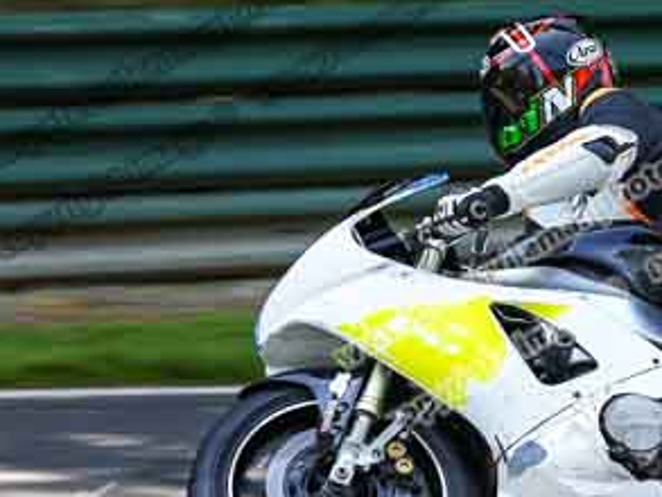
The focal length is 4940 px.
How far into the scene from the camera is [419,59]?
23.9 m

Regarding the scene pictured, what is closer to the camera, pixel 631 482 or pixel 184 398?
pixel 631 482

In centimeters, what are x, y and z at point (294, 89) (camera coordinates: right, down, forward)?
(-17, -77, 2382)

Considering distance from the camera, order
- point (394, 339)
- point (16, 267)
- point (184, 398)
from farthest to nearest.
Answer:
point (16, 267)
point (184, 398)
point (394, 339)

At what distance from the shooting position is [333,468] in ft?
42.7

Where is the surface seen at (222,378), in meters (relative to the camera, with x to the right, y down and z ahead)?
(-0.44, 0.53, 20.19)

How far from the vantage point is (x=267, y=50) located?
23727mm

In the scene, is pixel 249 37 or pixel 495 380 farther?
pixel 249 37

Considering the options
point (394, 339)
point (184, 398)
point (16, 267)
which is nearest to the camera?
point (394, 339)

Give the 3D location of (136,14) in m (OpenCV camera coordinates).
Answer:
(-0.93, -1.12, 23.59)

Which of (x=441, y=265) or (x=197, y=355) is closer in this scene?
(x=441, y=265)

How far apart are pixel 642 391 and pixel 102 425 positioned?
5657mm

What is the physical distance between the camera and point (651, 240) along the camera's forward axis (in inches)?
529

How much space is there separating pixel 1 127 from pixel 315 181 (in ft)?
5.19

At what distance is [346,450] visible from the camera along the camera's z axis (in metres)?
13.0

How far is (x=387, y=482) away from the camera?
43.1ft

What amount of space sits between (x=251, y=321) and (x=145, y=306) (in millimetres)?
1197

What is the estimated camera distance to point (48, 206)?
2347cm

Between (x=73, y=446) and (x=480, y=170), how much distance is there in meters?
6.41

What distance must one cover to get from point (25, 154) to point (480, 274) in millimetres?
10275

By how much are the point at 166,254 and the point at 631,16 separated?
101 inches

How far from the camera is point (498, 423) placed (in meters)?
13.0

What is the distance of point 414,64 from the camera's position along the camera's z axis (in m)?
23.9
